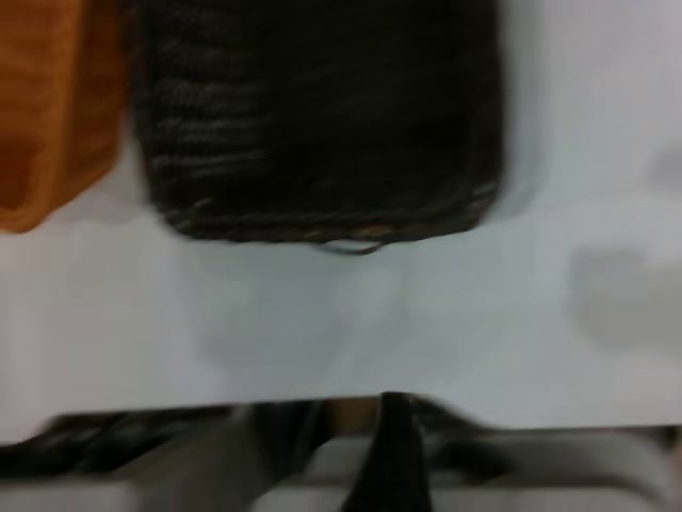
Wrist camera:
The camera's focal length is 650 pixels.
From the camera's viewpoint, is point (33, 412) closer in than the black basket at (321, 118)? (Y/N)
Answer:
N
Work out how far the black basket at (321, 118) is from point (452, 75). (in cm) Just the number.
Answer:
8.7
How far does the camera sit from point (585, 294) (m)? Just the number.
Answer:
0.372
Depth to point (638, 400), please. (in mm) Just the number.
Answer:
367
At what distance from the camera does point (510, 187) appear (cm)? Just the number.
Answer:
38.0
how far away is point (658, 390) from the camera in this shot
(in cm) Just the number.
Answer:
36.2
